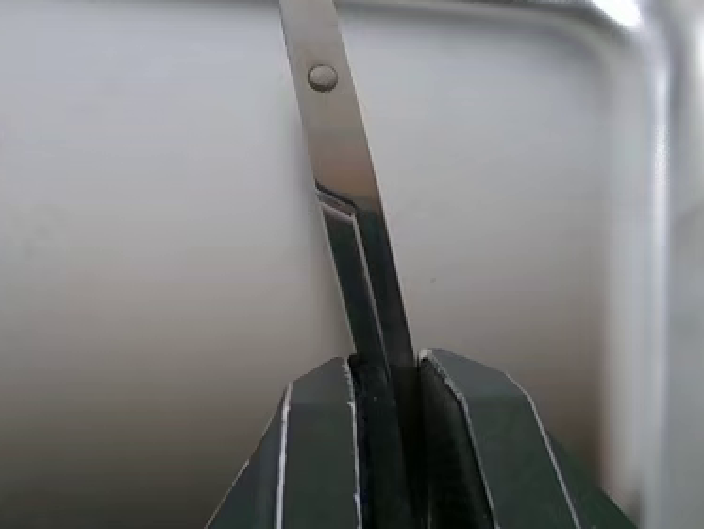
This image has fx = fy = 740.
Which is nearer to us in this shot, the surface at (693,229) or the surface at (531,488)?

The surface at (531,488)

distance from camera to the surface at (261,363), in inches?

4.2 inches

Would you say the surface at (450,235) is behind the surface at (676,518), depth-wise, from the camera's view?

Yep

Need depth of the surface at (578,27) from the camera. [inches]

5.6 inches

